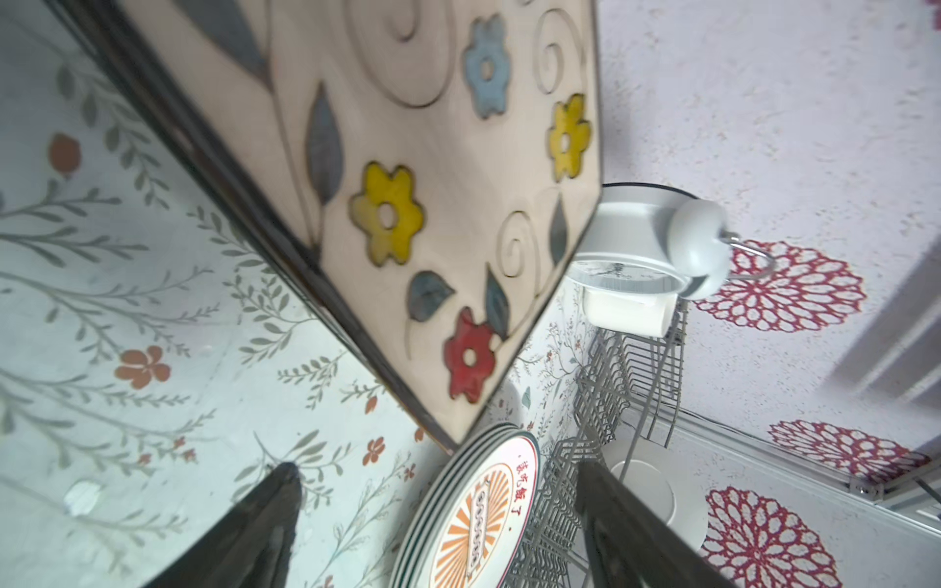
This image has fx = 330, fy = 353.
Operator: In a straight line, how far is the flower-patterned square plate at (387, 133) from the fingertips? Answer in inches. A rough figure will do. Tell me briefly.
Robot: Looks like 4 in.
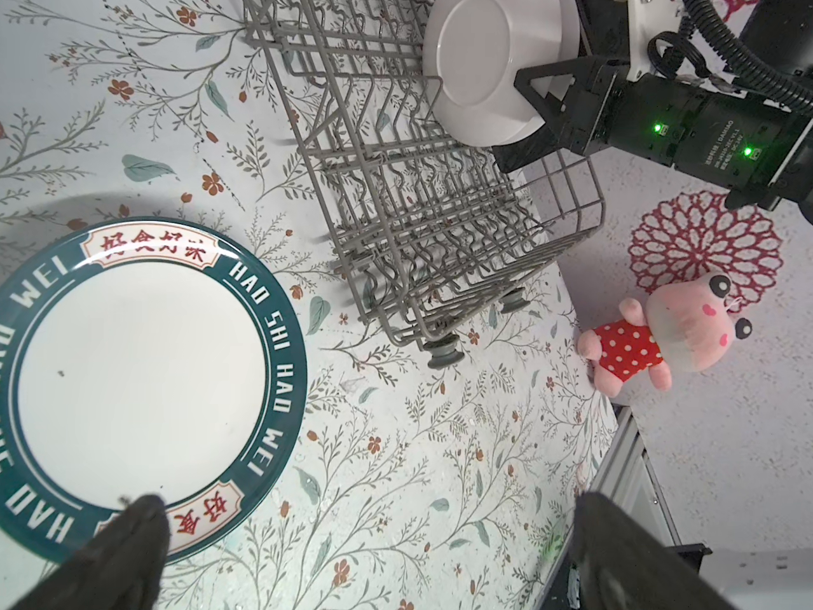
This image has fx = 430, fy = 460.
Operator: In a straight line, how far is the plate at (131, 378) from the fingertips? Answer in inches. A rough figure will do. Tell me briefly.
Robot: Looks like 8 in.
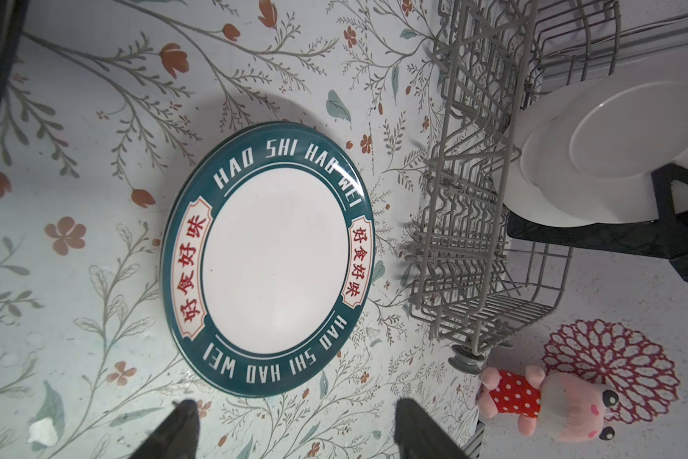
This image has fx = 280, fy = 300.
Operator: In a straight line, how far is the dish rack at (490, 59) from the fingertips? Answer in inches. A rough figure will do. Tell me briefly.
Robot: Looks like 18 in.
